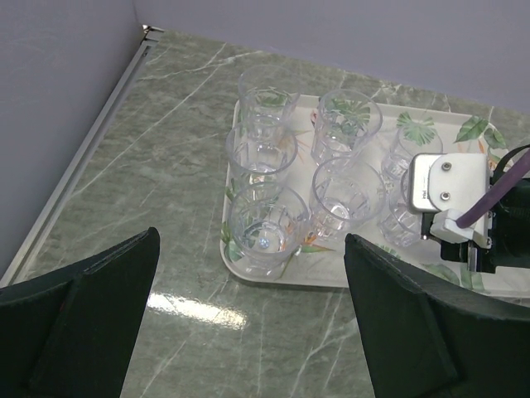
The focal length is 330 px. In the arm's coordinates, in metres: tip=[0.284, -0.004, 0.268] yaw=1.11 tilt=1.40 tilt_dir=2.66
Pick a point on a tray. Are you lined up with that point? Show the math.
Tray: pixel (317, 265)
Spot straight below the gripper: (229, 327)
Gap right in the picture: about 0.104 m
Gap up in the picture: about 0.075 m
Picture right, in the arm's axes = (cos(yaw), sin(yaw)) = (cos(1.11), sin(1.11)) = (0.445, 0.896)
Picture up, in the arm's axes = (-sin(yaw), cos(yaw)) = (-0.896, 0.445)
Move = gap right * picture right + gap up * picture up = 0.104 * (0.445, 0.896) + 0.075 * (-0.896, 0.445) = (-0.021, 0.127) m
Target = tip + move = (0.284, -0.004) + (-0.021, 0.127) = (0.263, 0.123) m
Distance to move = sqrt((-0.021)^2 + 0.127^2) = 0.129 m
Lined up (within 0.02 m)? 0.129 >= 0.02, so no
